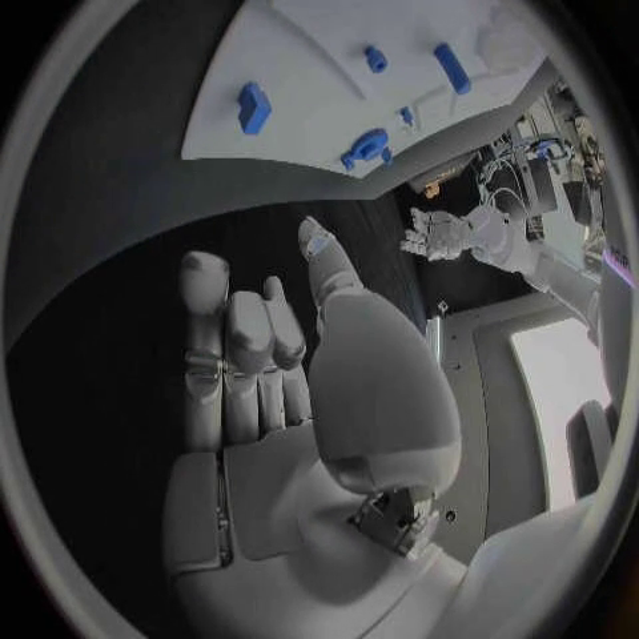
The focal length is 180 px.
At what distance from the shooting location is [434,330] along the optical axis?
2514 mm

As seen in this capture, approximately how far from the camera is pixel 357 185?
0.456 m

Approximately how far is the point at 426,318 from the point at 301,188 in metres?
3.180

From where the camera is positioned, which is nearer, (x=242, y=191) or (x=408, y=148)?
(x=242, y=191)

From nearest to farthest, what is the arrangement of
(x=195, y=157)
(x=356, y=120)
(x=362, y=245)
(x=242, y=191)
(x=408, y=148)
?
(x=195, y=157), (x=356, y=120), (x=242, y=191), (x=408, y=148), (x=362, y=245)

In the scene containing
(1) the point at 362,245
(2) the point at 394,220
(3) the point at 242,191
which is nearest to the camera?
(3) the point at 242,191

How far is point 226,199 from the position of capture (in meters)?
0.217

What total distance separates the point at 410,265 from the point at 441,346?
1.036m

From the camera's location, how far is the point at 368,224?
4.536ft

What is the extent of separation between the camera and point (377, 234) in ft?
4.910

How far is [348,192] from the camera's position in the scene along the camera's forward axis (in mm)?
485

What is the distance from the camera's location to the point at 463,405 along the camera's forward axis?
4.504 ft

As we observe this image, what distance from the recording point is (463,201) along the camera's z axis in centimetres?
177.6

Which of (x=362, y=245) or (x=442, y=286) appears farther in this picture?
(x=442, y=286)

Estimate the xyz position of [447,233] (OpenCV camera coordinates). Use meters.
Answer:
(0.312, -0.159, 0.332)

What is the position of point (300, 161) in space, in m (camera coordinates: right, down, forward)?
(-0.019, -0.173, 0.211)

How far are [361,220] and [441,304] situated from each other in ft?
7.390

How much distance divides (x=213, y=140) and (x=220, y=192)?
9.4 cm

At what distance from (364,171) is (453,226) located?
23.6cm

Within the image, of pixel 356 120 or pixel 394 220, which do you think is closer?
pixel 356 120

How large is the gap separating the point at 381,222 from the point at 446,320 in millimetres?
1935

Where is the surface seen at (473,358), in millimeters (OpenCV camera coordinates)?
(1937, 392, 1657)

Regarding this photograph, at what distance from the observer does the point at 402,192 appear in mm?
2300
